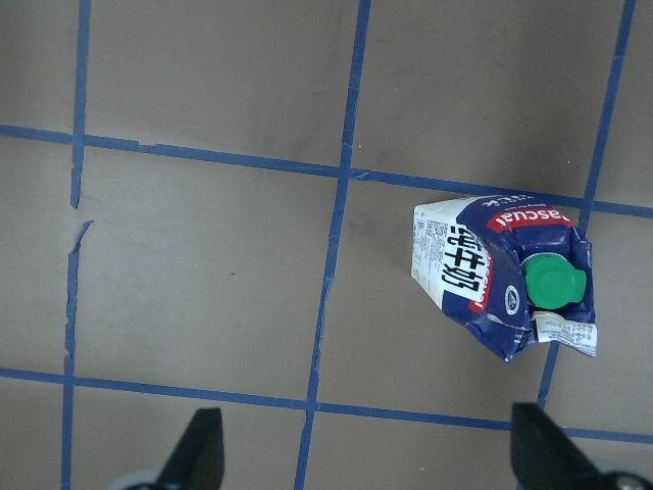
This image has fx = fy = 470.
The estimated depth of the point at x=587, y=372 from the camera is 49.0 cm.
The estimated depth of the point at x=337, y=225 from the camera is 45.4 cm.
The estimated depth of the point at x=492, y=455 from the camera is 50.5 cm.
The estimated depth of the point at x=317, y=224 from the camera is 45.3 cm.
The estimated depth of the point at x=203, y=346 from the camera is 47.2 cm.
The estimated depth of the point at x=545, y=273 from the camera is 27.1 cm.
